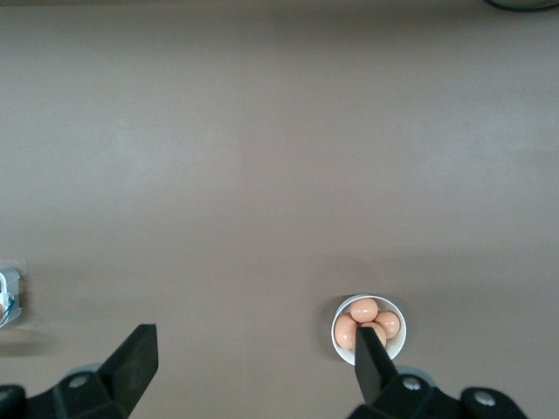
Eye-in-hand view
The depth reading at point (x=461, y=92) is 21 inches.
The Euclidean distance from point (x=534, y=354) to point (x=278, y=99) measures 24 inches.
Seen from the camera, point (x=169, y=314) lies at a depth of 23 inches.
